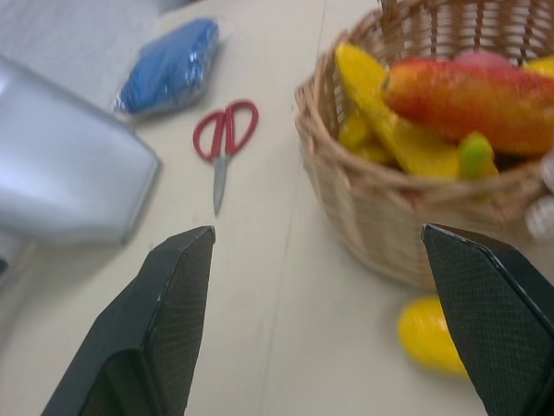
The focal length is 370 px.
Determine the distance from pixel column 15, row 414 to pixel column 215, row 144. (Unit: inches) Roughly is fine. Approx. 13 inches.
Pixel column 215, row 144 is how far from the camera? (Unit: inches) Roughly is fine. Approx. 16 inches.
what depth is pixel column 264, row 405 at
(Unit: inches) Roughly is fine. Approx. 9 inches.
